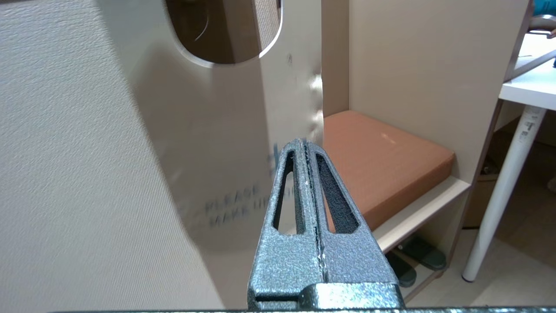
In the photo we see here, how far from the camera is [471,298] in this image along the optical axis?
38.12 inches

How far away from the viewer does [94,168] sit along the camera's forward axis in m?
0.171

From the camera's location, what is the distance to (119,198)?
7.33 inches

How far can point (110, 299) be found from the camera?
211 mm

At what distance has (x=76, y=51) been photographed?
146mm

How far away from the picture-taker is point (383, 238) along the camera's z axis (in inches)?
27.25

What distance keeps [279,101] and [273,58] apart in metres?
0.022

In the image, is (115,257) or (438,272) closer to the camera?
(115,257)

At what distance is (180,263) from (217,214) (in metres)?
0.096

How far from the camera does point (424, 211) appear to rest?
753 millimetres

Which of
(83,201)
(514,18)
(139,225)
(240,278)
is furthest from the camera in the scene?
(514,18)

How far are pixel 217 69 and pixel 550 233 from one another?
155.4 cm

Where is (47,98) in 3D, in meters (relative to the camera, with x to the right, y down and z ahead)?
(-0.119, -0.032, 0.146)

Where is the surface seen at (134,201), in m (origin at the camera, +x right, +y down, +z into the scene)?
(-0.097, 0.028, 0.193)

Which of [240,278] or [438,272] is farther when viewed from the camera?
[438,272]

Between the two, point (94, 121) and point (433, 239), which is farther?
point (433, 239)

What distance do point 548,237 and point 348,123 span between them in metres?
0.949

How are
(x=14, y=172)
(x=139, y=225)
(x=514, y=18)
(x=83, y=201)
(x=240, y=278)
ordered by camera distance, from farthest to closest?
(x=514, y=18)
(x=240, y=278)
(x=139, y=225)
(x=83, y=201)
(x=14, y=172)

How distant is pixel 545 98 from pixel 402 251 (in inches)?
25.73

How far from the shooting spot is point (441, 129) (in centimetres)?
82.9

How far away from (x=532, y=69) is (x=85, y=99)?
3.033 ft

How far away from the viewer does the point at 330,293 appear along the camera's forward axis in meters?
0.062

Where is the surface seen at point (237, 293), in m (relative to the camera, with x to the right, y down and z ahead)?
(-0.041, 0.137, 0.291)
